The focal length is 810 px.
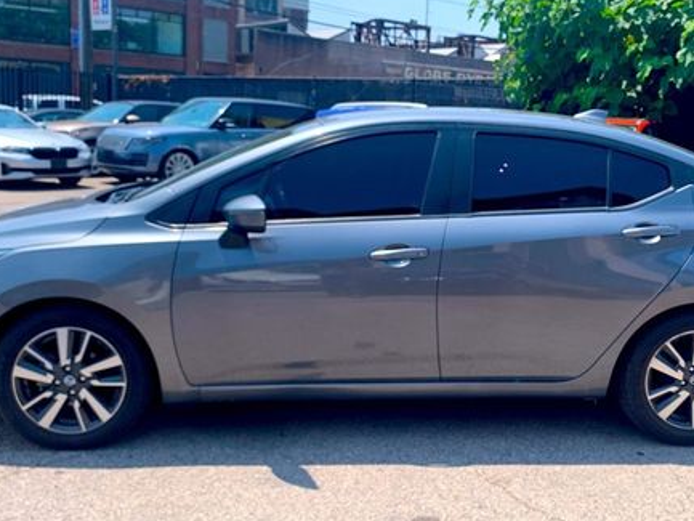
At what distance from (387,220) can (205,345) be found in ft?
3.31

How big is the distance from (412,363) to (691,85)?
9107 millimetres

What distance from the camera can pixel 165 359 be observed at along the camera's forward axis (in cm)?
375

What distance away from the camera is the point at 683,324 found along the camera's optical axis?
3.80 meters

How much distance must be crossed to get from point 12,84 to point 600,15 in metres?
19.2

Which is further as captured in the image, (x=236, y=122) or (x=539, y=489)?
(x=236, y=122)

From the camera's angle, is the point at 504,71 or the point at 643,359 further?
the point at 504,71

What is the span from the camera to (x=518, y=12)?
489 inches

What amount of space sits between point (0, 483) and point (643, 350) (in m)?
2.95

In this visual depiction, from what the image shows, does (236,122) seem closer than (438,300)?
No

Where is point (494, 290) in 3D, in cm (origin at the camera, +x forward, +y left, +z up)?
(372, -69, -14)

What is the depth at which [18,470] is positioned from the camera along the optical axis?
365cm

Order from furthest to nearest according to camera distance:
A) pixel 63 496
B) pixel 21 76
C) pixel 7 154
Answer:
pixel 21 76, pixel 7 154, pixel 63 496

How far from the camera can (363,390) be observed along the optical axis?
3829mm

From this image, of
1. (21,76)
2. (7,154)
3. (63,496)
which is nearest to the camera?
(63,496)

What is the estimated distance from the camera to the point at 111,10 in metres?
25.2

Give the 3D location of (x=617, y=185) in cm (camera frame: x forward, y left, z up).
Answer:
(387, -133, 37)

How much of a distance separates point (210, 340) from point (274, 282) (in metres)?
0.40

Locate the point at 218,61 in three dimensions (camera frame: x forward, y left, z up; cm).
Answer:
(5403, 850, 1324)

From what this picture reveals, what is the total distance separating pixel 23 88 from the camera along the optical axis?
2512 centimetres

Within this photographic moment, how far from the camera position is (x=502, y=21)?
42.3 ft

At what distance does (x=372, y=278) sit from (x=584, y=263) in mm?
1004

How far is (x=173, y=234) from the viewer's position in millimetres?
3731
